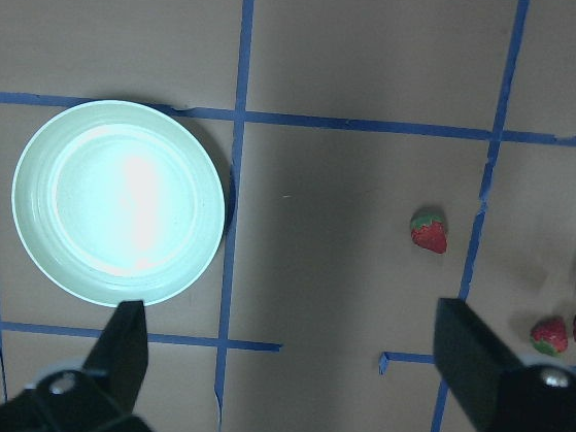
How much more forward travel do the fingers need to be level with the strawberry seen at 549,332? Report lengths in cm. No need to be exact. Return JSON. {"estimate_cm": 30}
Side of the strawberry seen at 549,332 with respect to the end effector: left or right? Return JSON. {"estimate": "right"}
